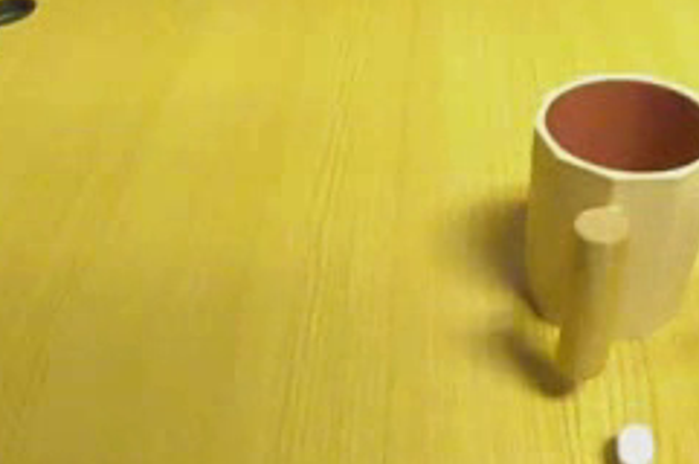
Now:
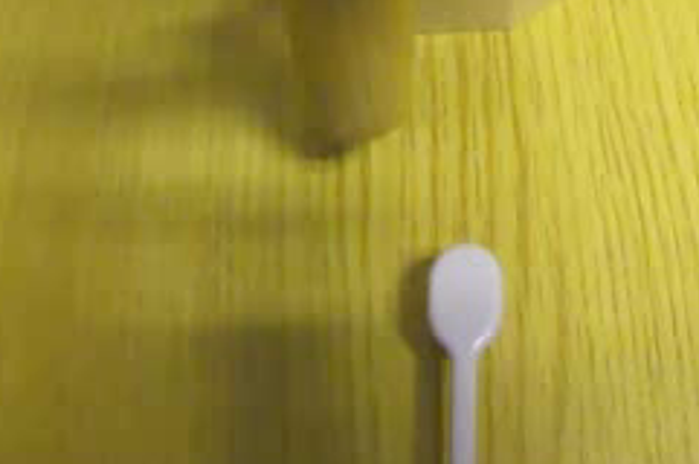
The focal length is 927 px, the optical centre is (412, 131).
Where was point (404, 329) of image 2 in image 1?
out of view
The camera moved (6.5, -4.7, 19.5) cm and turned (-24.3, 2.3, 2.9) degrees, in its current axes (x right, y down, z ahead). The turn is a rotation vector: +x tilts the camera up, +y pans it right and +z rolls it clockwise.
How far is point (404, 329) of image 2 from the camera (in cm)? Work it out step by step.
Match in image 1: out of view, so can't triangulate
Depth by eye ≈ 17.6 cm
